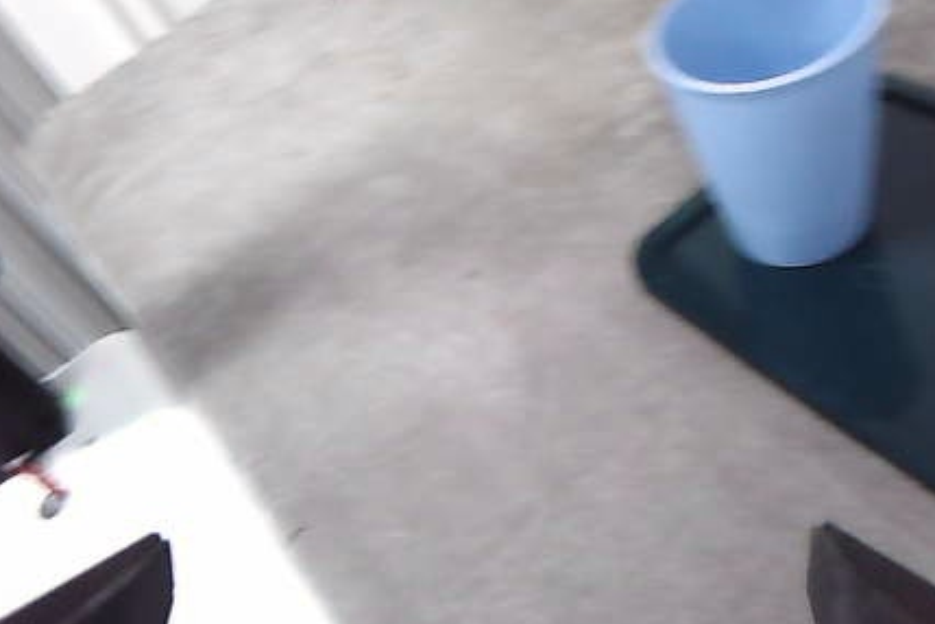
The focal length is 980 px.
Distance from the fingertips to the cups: 265 mm.
